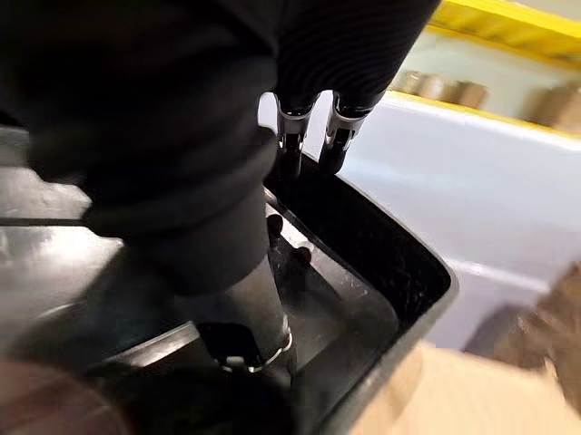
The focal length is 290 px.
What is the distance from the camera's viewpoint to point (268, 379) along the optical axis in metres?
0.12

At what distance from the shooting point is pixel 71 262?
0.444 feet

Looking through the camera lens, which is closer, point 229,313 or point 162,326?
point 229,313

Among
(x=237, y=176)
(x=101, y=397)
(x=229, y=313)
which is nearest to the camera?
(x=237, y=176)

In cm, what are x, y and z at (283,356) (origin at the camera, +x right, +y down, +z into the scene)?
(0.3, 4.9, 11.3)

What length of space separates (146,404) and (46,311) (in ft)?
0.20

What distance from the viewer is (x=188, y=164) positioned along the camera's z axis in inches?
2.15

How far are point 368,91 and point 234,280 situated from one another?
7.2cm

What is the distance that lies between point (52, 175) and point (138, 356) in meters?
0.09

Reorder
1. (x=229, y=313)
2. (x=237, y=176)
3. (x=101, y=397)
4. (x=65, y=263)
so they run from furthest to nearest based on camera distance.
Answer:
(x=65, y=263), (x=101, y=397), (x=229, y=313), (x=237, y=176)

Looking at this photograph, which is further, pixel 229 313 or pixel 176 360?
pixel 176 360

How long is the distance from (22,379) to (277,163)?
0.16 m

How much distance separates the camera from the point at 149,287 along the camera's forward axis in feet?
0.44

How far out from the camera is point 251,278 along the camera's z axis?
8.0 centimetres

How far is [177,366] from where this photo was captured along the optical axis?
0.12 meters

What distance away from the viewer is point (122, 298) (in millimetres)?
130

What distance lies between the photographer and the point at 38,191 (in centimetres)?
15.4

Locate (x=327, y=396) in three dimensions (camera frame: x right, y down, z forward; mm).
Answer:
(21, 69, 122)

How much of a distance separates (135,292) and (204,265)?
8.1 centimetres

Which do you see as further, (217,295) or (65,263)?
(65,263)

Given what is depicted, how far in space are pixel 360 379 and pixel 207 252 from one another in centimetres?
8.5

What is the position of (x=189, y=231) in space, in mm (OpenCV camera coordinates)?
(-19, 0, 63)

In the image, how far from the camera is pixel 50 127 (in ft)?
0.16
